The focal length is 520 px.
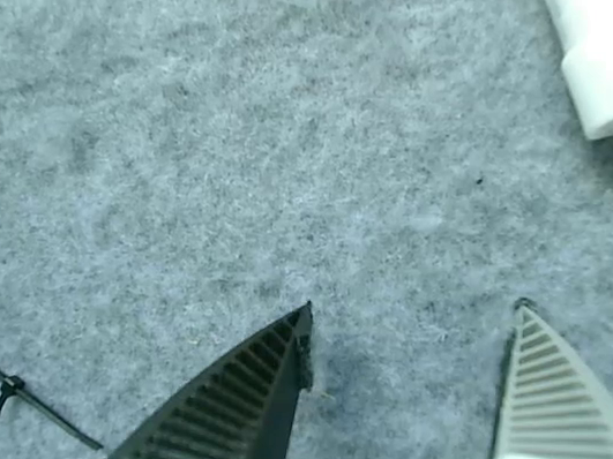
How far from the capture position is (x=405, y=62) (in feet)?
0.40

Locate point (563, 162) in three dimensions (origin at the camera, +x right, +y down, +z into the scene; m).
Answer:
(0.056, -0.015, 0.113)

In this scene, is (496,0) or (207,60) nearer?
(496,0)

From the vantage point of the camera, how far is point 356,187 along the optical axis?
126 mm

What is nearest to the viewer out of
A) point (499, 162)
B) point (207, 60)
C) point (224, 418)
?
point (224, 418)

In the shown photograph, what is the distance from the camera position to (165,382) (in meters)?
0.14

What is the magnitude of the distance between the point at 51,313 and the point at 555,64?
0.15 metres

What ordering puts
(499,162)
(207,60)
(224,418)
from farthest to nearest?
(207,60) > (499,162) > (224,418)

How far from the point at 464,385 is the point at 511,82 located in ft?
0.23

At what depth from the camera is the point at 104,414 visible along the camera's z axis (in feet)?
0.49

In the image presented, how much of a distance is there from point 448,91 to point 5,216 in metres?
0.13

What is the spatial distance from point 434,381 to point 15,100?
0.14m

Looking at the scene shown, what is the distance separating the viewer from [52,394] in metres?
0.15

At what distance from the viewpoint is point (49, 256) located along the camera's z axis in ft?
0.50

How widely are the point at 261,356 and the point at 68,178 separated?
8.2 cm

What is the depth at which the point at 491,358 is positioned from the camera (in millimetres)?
117

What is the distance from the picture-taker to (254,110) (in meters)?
0.13

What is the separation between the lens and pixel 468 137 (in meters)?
0.12

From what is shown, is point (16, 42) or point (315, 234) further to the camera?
point (16, 42)

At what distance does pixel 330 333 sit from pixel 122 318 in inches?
2.35

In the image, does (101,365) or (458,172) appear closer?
(458,172)

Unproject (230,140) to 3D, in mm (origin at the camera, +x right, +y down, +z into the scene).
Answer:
(-20, -23, 136)

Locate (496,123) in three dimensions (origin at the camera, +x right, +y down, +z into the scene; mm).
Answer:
(43, -24, 117)
